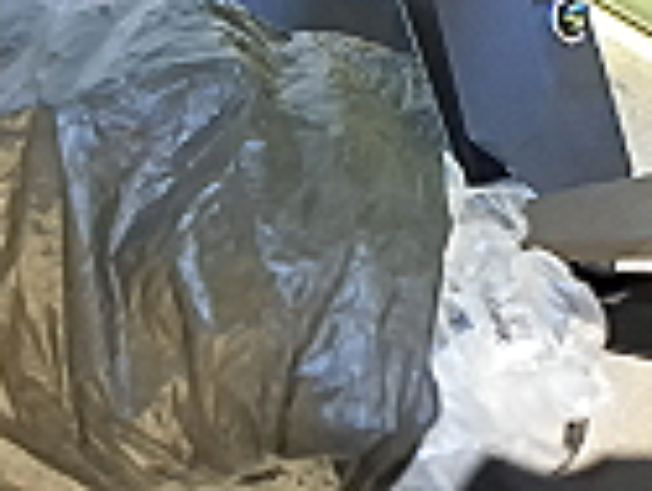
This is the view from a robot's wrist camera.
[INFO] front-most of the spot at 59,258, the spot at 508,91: The spot at 59,258
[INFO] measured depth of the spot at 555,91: 0.550 meters
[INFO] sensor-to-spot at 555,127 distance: 0.544 meters
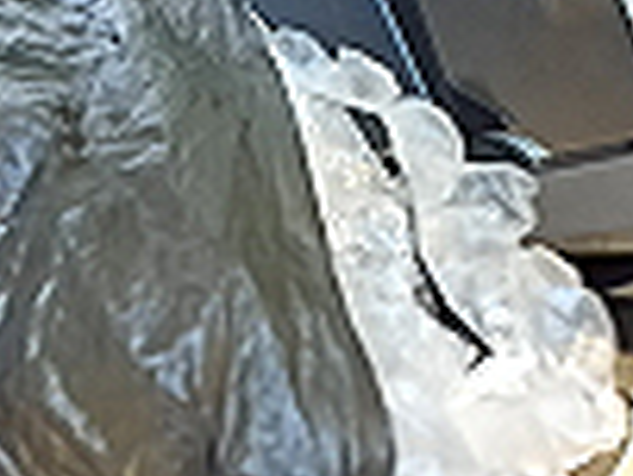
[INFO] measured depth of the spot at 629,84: 0.562 meters
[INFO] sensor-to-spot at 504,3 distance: 0.523 meters
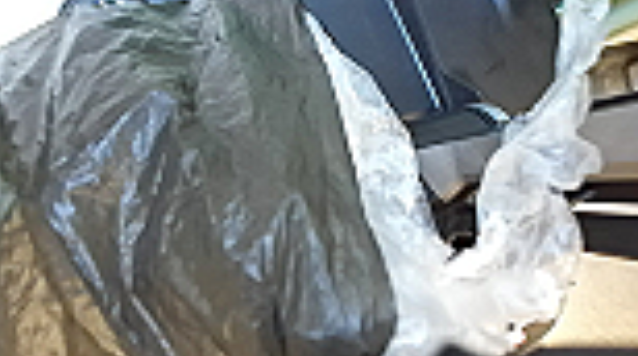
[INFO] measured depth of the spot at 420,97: 0.496 meters
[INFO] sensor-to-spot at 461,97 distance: 0.478 meters
